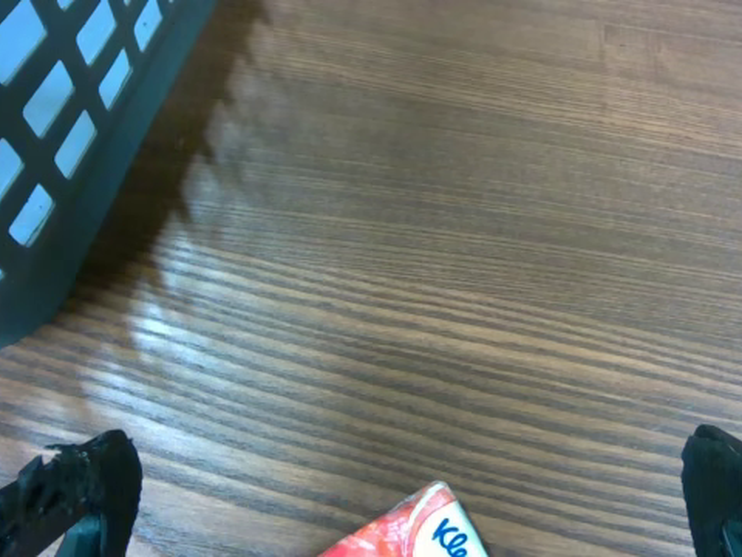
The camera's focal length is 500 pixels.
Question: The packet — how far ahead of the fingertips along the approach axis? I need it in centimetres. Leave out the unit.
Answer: 4

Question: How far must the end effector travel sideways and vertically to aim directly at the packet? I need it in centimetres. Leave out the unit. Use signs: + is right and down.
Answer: (+0, +7)

